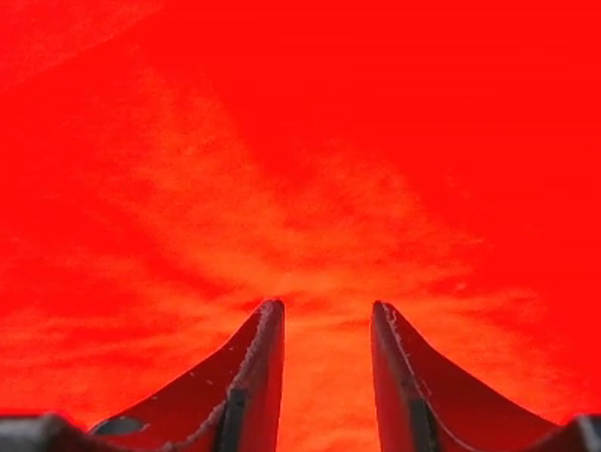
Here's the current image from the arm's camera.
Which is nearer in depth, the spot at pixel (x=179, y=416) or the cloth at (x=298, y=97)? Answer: The spot at pixel (x=179, y=416) is the nearer one.
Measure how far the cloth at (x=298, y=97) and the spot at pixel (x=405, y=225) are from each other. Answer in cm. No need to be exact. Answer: I get 6 cm.
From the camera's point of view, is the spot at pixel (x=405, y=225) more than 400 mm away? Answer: No.
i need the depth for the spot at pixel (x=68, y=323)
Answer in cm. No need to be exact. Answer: Roughly 29 cm from the viewpoint.
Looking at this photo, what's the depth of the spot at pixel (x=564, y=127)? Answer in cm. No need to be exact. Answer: The camera is 19 cm from the spot at pixel (x=564, y=127).
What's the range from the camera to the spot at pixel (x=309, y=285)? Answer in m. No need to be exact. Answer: 0.25 m, roughly.
